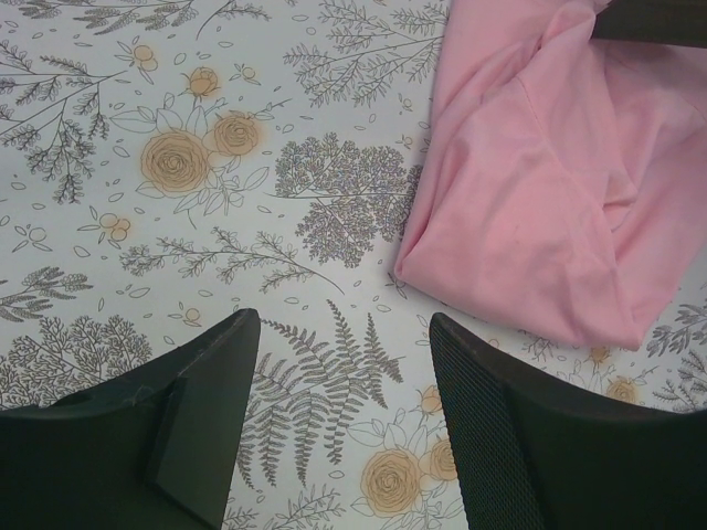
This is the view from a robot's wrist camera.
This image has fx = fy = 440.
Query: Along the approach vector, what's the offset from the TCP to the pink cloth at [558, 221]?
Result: Around 117 millimetres.
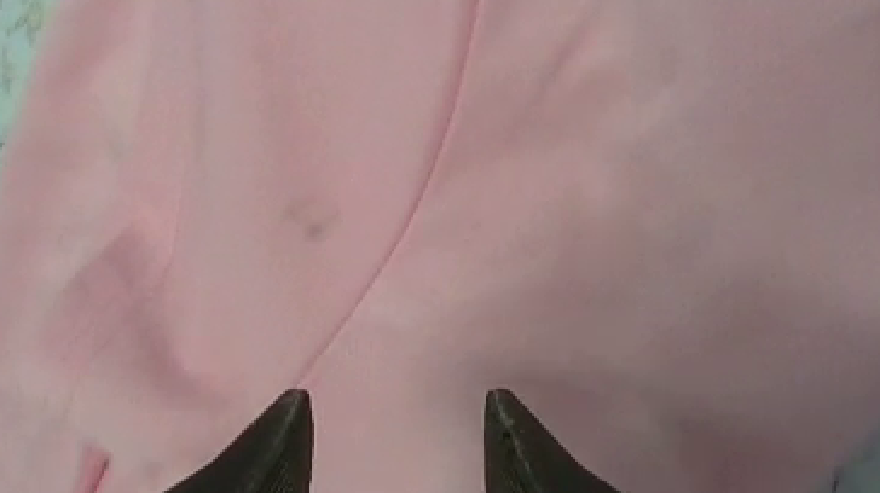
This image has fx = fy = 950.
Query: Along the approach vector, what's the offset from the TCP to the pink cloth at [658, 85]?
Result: Around 39 millimetres.
